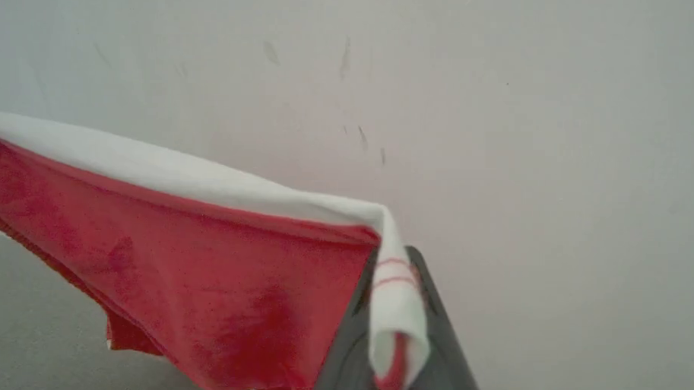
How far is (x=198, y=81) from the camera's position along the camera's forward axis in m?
0.363

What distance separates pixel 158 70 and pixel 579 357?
0.452 meters

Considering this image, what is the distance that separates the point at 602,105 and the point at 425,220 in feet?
0.481

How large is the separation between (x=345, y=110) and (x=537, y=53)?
0.460 feet

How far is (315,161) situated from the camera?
0.333 metres

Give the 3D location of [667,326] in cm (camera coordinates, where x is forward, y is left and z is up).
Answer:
(23.2, -23.3, -9.4)

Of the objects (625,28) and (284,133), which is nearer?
(625,28)

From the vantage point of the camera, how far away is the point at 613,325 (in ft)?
0.827

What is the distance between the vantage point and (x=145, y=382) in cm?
35.7

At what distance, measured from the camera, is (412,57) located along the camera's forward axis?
10.22 inches

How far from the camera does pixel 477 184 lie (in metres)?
0.267

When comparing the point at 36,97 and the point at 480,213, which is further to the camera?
the point at 36,97

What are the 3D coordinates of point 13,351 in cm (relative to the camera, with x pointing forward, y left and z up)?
(40.1, 34.1, -16.0)

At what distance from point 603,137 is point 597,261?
0.090 m

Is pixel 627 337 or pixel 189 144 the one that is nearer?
pixel 627 337

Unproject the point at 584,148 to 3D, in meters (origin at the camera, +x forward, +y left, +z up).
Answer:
(0.224, -0.151, 0.031)

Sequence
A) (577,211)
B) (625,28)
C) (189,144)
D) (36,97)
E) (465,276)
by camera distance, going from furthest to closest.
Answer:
(36,97), (189,144), (465,276), (577,211), (625,28)

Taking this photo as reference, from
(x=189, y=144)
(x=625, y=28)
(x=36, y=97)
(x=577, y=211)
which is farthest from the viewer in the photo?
(x=36, y=97)

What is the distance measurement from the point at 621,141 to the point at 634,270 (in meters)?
0.093

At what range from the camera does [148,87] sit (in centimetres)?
39.7

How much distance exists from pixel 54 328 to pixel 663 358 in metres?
0.598

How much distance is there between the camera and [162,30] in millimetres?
360

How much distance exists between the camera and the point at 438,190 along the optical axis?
0.285m
